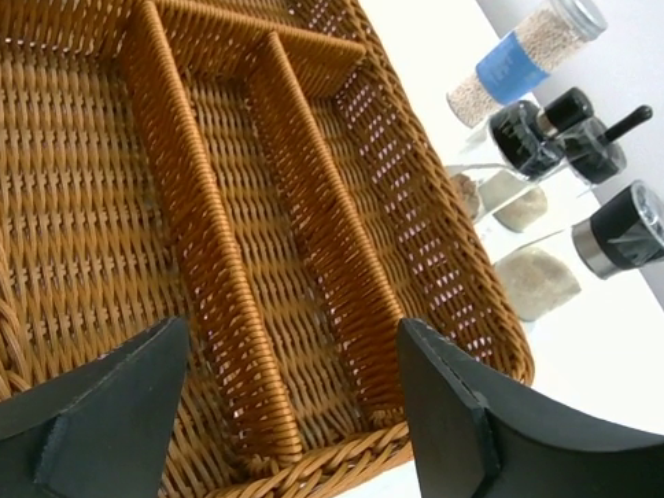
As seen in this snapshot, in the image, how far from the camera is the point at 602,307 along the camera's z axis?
1.894ft

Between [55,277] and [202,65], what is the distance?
0.178 metres

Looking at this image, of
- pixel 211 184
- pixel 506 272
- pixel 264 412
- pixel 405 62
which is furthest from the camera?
pixel 405 62

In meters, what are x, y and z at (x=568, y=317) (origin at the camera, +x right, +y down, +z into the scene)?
(0.228, 0.067, 0.523)

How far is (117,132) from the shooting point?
30.0 centimetres

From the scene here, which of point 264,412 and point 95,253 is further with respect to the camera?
point 95,253

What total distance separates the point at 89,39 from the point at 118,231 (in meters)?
0.115

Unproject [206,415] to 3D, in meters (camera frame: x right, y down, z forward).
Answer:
(-0.060, 0.079, 0.249)

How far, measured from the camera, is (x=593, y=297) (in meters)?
0.575

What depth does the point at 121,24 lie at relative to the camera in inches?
11.79

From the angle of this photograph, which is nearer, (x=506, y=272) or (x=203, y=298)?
(x=203, y=298)

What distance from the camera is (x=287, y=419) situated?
8.38 inches

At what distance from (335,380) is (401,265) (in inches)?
4.56

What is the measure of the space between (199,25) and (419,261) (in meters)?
0.211

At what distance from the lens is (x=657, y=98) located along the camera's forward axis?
2.323 ft

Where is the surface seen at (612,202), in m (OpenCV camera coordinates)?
(0.206, -0.034, 0.403)

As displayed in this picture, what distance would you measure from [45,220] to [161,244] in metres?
0.056

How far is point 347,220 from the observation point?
0.302 m

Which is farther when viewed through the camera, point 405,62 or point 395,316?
point 405,62

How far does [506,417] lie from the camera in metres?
0.078

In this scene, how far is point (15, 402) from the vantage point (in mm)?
84

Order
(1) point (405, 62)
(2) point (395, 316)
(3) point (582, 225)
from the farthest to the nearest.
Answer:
(1) point (405, 62) → (3) point (582, 225) → (2) point (395, 316)

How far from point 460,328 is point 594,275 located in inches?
5.24
